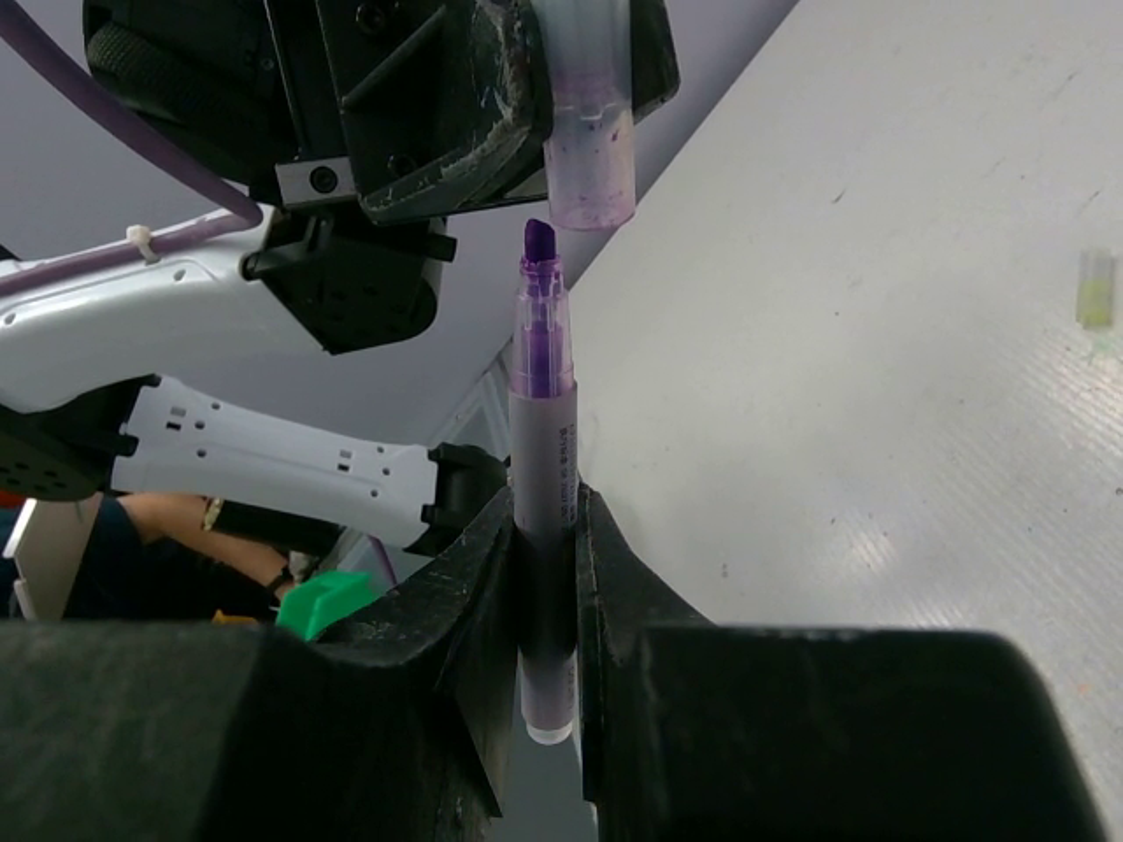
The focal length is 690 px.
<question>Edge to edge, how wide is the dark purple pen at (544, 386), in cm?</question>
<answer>1.1 cm.</answer>
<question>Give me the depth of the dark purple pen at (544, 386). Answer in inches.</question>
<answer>4.2 in.</answer>
